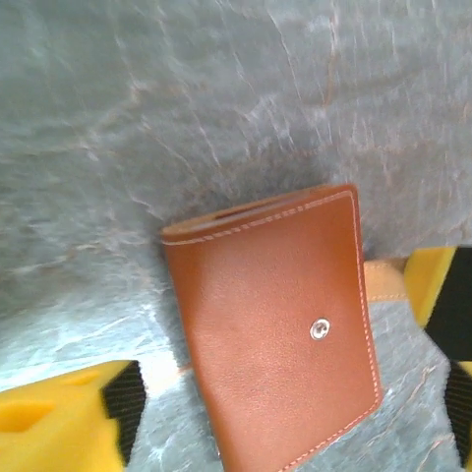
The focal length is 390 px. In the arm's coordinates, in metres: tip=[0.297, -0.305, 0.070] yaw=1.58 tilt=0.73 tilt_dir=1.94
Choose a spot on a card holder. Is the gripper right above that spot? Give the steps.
Card holder: pixel (275, 325)
Spot straight below the gripper: (212, 324)
Gap right in the image ~ 0.023 m
Gap up in the image ~ -0.005 m
Image right, in the arm's axes = (cos(yaw), sin(yaw)) = (cos(1.58), sin(1.58)) = (-0.009, 1.000)
Image up, in the arm's axes = (-sin(yaw), cos(yaw)) = (-1.000, -0.009)
Move = gap right * image right + gap up * image up = 0.023 * (-0.009, 1.000) + (-0.005) * (-1.000, -0.009) = (0.005, 0.023) m
Target = tip + move = (0.297, -0.305) + (0.005, 0.023) = (0.302, -0.282) m
Length of the move = sqrt(0.005**2 + 0.023**2) = 0.024 m
Lined up (within 0.02 m)? 0.024 >= 0.02, so no
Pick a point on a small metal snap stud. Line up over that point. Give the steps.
Small metal snap stud: pixel (321, 329)
Spot straight below the gripper: (212, 324)
Gap right in the image ~ 0.042 m
Gap up in the image ~ -0.012 m
Image right, in the arm's axes = (cos(yaw), sin(yaw)) = (cos(1.58), sin(1.58)) = (-0.009, 1.000)
Image up, in the arm's axes = (-sin(yaw), cos(yaw)) = (-1.000, -0.009)
Move = gap right * image right + gap up * image up = 0.042 * (-0.009, 1.000) + (-0.012) * (-1.000, -0.009) = (0.012, 0.042) m
Target = tip + move = (0.297, -0.305) + (0.012, 0.042) = (0.309, -0.263) m
Length of the move = sqrt(0.012**2 + 0.042**2) = 0.044 m
Lined up before the move (within 0.02 m)? 0.044 >= 0.02, so no
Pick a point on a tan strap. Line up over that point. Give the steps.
Tan strap: pixel (383, 280)
Spot straight below the gripper: (212, 324)
Gap right in the image ~ 0.089 m
Gap up in the image ~ -0.005 m, ignoring height (the point only appears above the landing spot because of the viewpoint)
Image right, in the arm's axes = (cos(yaw), sin(yaw)) = (cos(1.58), sin(1.58)) = (-0.009, 1.000)
Image up, in the arm's axes = (-sin(yaw), cos(yaw)) = (-1.000, -0.009)
Move = gap right * image right + gap up * image up = 0.089 * (-0.009, 1.000) + (-0.005) * (-1.000, -0.009) = (0.004, 0.089) m
Target = tip + move = (0.297, -0.305) + (0.004, 0.089) = (0.301, -0.216) m
Length of the move = sqrt(0.004**2 + 0.089**2) = 0.089 m
Lined up before the move (within 0.02 m)? 0.089 >= 0.02, so no
